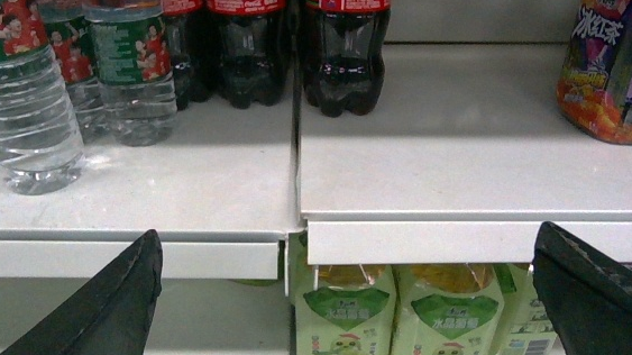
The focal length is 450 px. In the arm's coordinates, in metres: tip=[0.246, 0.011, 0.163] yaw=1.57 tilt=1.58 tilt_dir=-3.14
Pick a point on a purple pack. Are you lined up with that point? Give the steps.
Purple pack: at (615, 52)
Where the gripper would land if lowered straight down: below the picture
Error right in the picture ≈ 0.241 m
Error up in the picture ≈ 0.280 m
Picture right, in the arm's axes = (cos(yaw), sin(yaw)) = (cos(1.57), sin(1.57)) = (0.001, 1.000)
Picture up, in the arm's axes = (-sin(yaw), cos(yaw)) = (-1.000, 0.001)
Move = error right × picture right + error up × picture up = 0.241 × (0.001, 1.000) + 0.280 × (-1.000, 0.001) = (-0.280, 0.241) m
Target = tip + move = (0.246, 0.011) + (-0.280, 0.241) = (-0.034, 0.252) m
Length of the move = √((-0.280)² + 0.241²) = 0.369 m
Lined up (within 0.02 m)? 0.369 ≥ 0.02, so no
